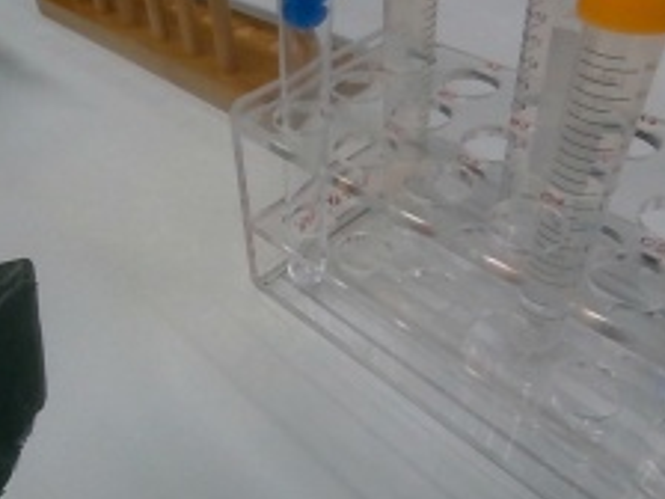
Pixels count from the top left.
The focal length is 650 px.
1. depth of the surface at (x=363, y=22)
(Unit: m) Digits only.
0.404
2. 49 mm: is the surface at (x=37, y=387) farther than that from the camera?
Yes
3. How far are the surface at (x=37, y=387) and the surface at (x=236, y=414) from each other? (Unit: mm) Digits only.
118
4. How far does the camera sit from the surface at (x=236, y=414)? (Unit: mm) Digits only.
193
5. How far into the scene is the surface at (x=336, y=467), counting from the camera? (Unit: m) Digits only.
0.180
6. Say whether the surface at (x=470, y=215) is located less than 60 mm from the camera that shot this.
No
